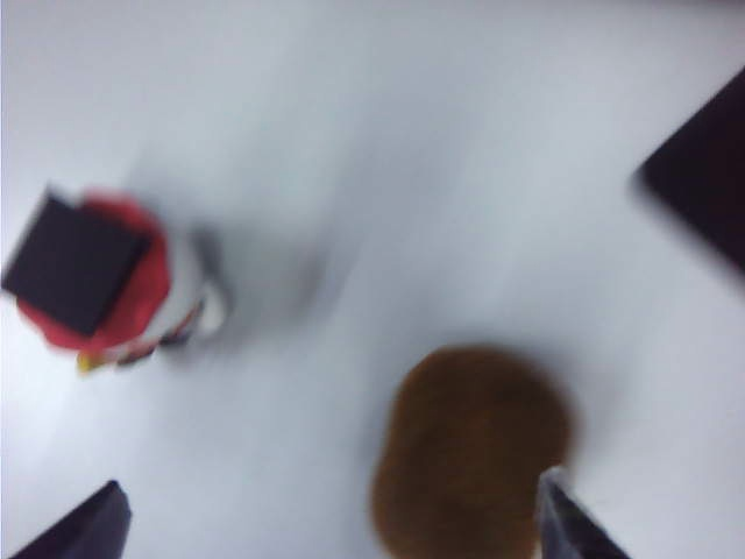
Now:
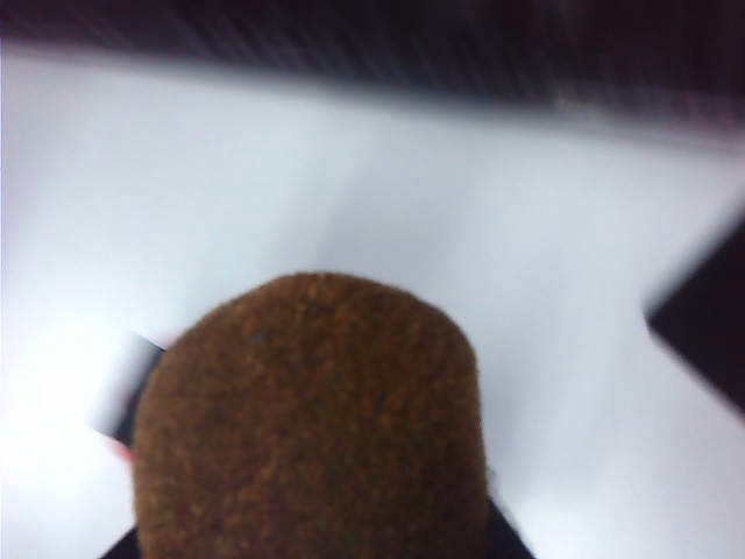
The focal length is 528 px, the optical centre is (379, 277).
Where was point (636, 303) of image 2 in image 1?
[623, 172]
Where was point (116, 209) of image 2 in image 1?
[32, 73]
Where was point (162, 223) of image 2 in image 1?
[83, 88]
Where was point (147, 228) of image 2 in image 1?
[66, 95]
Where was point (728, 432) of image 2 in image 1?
[716, 313]
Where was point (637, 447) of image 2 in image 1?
[615, 330]
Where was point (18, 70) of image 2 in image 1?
out of view
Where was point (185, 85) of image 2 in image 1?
out of view
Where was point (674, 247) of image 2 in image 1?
[670, 108]
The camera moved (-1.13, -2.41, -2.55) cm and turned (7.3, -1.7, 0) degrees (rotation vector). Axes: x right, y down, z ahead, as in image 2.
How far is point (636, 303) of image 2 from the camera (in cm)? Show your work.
Match in image 1: (623, 172)
Lens distortion: small
Without the rotation = (623, 172) rotated by (-7.3, 1.7, 0) degrees = (638, 240)
Shift in y = 240 - 303 = -63 px
Pixels from centre = 240 - 277 = -37 px
Depth = (focal length * move down - pixels from centre * move ahead) / shift = (528 * (-2.41) - (-37) * (-2.55)) / (-63) = (-1272.48 - 94.35) / (-63) = -1366.83 / (-63) = 21.7 cm
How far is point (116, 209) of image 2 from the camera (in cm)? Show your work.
Match in image 1: (32, 73)
Lens distortion: small
Without the rotation = (32, 73) rotated by (-7.3, 1.7, 0) degrees = (67, 150)
Shift in y = 150 - 209 = -59 px
Pixels from centre = 150 - 277 = -127 px
Depth = (focal length * move down - pixels from centre * move ahead) / shift = (528 * (-2.41) - (-127) * (-2.55)) / (-59) = (-1272.48 - 323.85) / (-59) = -1596.33 / (-59) = 27.1 cm
